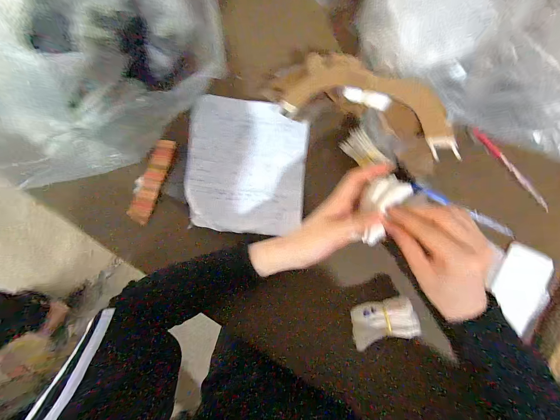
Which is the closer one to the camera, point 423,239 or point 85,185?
point 423,239

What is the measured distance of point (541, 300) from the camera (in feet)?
0.977

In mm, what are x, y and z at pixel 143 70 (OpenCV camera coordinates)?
(-206, -211, 358)

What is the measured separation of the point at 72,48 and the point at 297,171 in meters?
0.334

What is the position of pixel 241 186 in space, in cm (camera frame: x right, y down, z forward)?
(-5.7, -3.5, 35.3)

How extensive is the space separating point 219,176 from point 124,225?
15.9 centimetres

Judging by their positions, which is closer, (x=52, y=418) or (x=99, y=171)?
(x=52, y=418)

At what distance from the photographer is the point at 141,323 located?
0.262 meters

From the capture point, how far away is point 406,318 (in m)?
0.282

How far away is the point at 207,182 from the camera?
0.345m

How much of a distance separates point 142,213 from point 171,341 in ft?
0.624

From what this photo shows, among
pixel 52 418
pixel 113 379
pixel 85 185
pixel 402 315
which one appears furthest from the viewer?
pixel 85 185

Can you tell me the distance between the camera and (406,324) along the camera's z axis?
28.1 cm

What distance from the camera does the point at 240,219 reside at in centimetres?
34.0

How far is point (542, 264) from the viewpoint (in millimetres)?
302

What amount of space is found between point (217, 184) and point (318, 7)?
33.0 cm

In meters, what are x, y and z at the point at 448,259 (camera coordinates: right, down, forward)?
(0.161, 0.047, 0.226)

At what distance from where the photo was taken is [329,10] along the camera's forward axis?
378mm

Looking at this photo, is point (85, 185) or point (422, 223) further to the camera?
point (85, 185)

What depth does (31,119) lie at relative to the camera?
13.11 inches

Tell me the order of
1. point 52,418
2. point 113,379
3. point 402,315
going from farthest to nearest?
1. point 402,315
2. point 113,379
3. point 52,418

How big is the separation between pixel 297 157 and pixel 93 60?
0.311 metres
